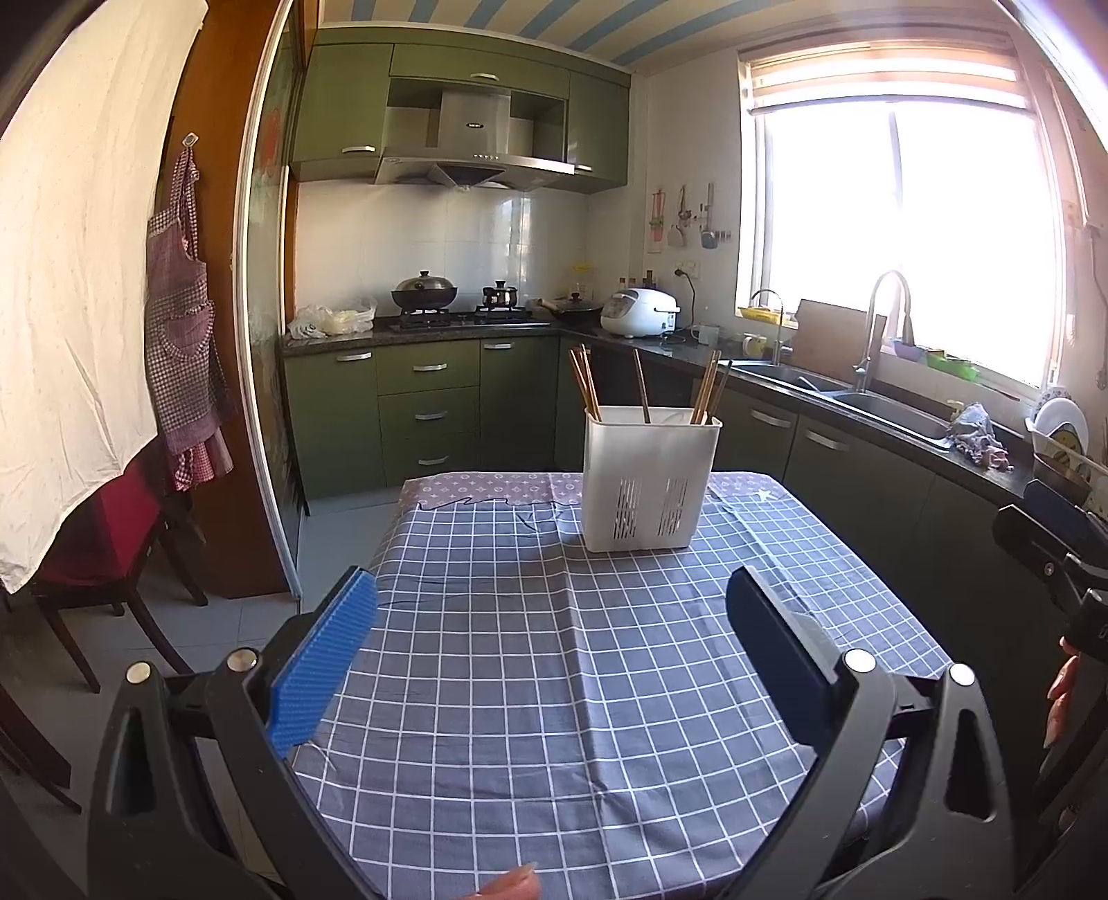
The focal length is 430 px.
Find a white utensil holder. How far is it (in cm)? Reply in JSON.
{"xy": [644, 485], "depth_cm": 44.5}
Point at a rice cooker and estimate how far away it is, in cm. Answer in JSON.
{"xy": [636, 311], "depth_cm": 166.3}
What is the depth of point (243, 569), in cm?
116.1
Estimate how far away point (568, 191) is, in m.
2.27
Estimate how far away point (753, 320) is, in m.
1.60
